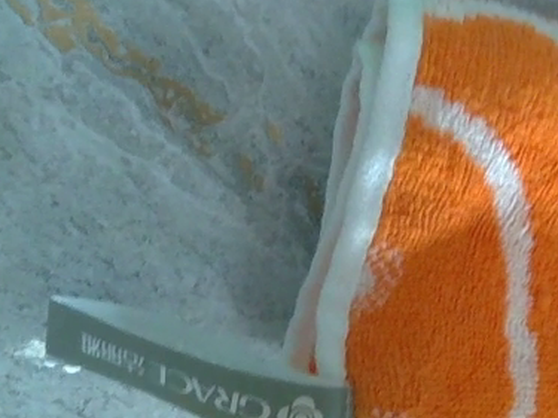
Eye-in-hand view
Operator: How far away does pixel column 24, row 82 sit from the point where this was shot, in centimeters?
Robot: Estimated at 11.3 centimeters.
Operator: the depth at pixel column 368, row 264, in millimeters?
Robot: I'd estimate 107 millimeters.
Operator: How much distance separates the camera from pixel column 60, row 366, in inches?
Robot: The depth is 4.9 inches.
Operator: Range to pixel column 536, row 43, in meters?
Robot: 0.108 meters from the camera.
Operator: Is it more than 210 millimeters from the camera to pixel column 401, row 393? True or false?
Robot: false
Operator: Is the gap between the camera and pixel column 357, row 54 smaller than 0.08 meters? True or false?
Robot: false
